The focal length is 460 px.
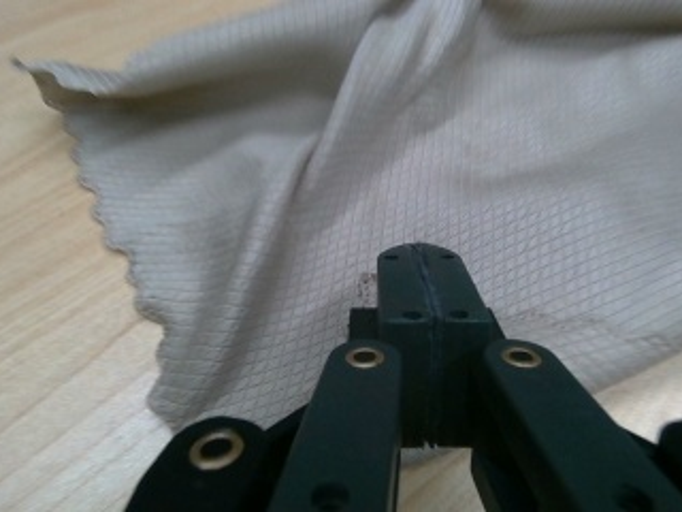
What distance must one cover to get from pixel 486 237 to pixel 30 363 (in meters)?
0.130

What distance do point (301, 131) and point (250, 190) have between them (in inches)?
1.18

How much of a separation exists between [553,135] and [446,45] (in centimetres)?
5.0

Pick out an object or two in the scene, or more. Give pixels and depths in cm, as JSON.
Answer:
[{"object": "cloth", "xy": [514, 161], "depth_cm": 15.1}]

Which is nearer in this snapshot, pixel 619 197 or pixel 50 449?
pixel 50 449

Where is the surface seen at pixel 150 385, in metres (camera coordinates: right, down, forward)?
(-0.049, 0.033, 0.121)

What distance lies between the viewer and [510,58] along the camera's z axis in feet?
0.578

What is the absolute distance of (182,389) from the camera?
0.120 meters

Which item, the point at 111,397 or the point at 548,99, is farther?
the point at 548,99

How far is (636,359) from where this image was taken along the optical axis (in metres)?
0.116

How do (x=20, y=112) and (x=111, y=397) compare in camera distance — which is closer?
(x=111, y=397)

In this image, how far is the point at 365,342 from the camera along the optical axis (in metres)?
0.077

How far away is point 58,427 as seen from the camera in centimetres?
11.7

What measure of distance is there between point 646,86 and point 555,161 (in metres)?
0.055

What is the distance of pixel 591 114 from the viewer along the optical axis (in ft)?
0.523

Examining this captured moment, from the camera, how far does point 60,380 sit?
0.405ft

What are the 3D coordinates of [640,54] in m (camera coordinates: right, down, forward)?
(0.118, -0.079, 0.174)

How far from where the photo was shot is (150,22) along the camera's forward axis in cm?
19.9
